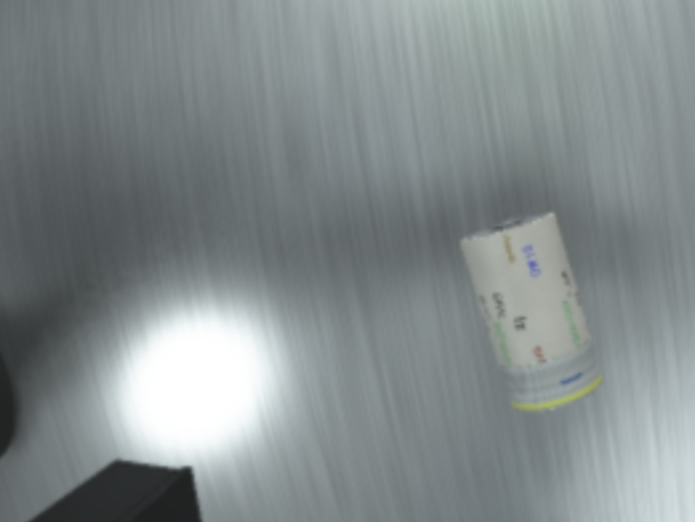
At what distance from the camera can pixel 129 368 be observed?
28.6 centimetres

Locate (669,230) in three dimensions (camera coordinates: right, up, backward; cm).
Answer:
(11.4, 1.1, -21.8)

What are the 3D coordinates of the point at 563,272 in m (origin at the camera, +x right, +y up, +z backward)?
(0.069, -0.004, -0.206)

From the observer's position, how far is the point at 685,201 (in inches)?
8.46

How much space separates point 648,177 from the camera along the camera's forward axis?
0.714 ft

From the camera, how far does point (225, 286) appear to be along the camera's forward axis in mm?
267

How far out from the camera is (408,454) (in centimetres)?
25.6

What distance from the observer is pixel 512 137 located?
229mm

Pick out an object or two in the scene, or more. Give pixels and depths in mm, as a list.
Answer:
- battery [533,312]: 203 mm

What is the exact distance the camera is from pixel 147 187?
27.1cm

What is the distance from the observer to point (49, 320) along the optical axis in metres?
0.29
